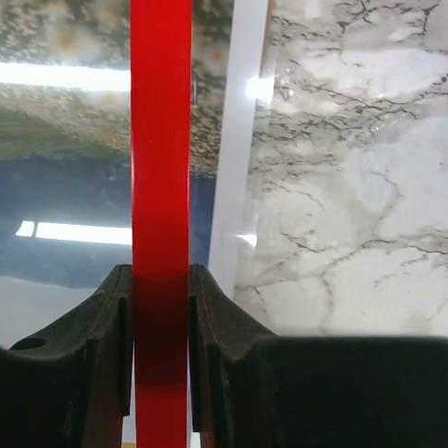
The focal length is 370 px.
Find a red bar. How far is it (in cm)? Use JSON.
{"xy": [161, 22], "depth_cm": 10.8}
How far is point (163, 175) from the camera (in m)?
0.12
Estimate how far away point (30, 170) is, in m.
0.21
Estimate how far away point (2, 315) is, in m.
0.24
